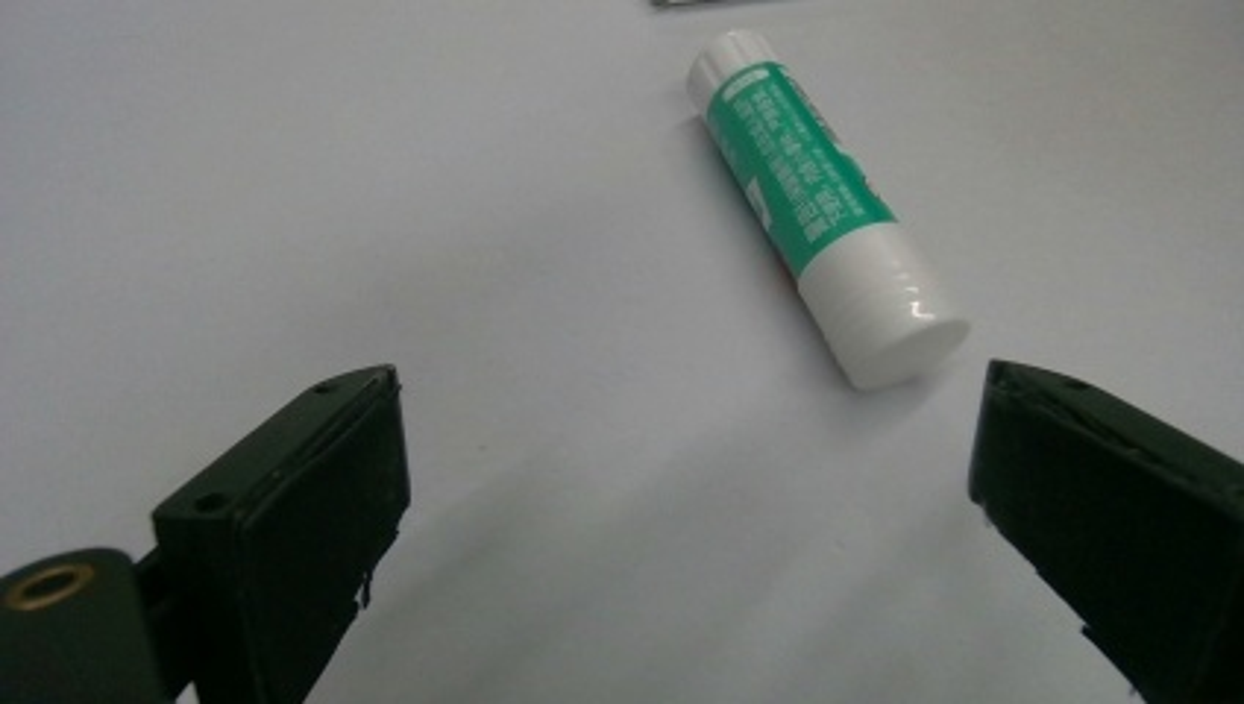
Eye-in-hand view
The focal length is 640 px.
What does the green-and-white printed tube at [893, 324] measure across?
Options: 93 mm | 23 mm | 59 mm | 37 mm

23 mm

